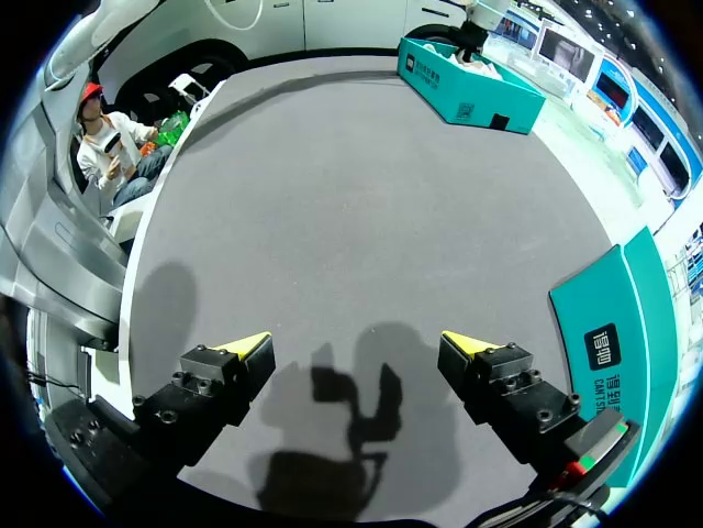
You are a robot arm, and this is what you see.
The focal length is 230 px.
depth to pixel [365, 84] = 53.0 cm
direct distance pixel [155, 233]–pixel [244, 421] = 32.3 cm
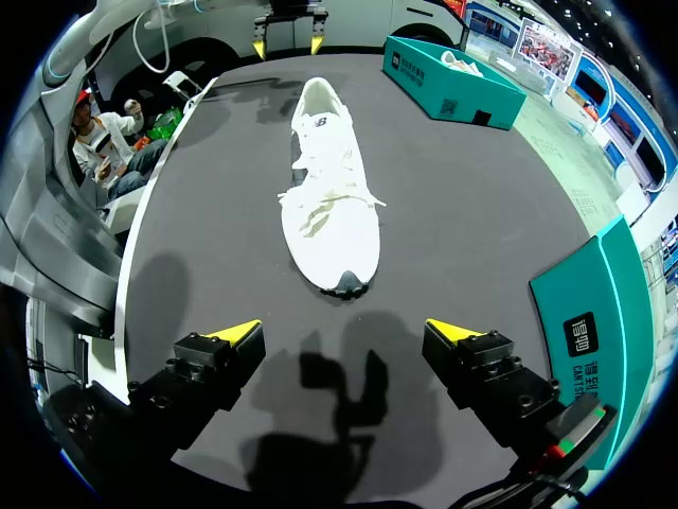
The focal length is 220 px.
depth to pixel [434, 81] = 36.8 cm
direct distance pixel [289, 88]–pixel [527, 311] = 72.2 cm
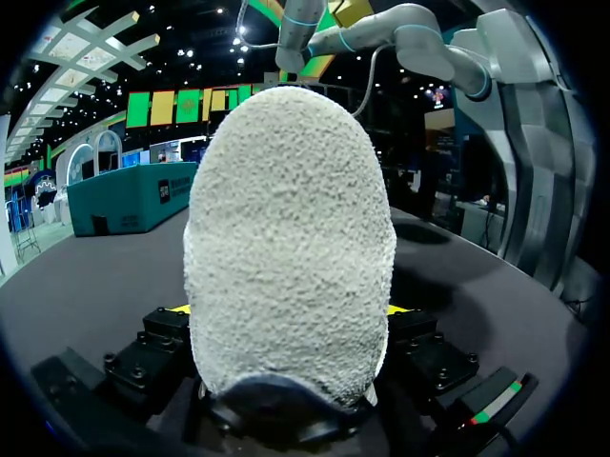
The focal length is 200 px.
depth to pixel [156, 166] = 36.1 cm
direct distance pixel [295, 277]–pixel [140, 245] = 35.4 cm
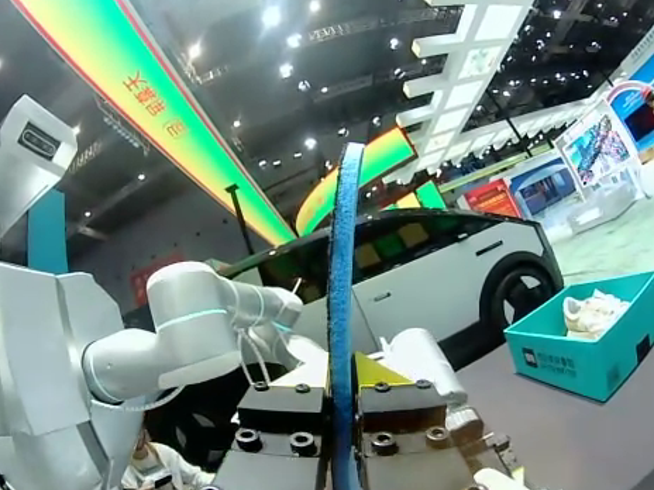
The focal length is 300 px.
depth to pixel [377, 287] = 263.0 cm
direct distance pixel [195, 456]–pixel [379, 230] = 314.3 cm
